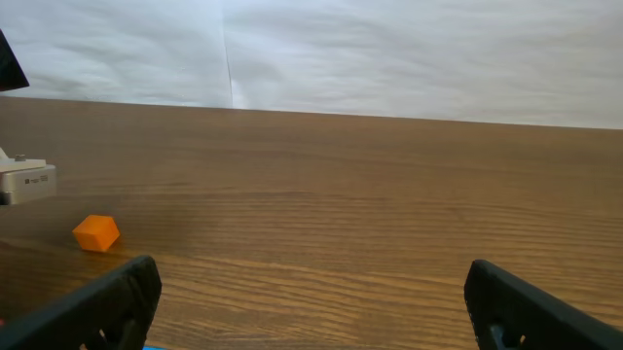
### what sideways move puts the gripper in line with the small orange cube?
a) right: 22 cm
b) left: 22 cm
b) left: 22 cm

### Along the gripper's pointing direction, would the small orange cube lie beyond a 8 cm advance?
a) No
b) Yes
b) Yes

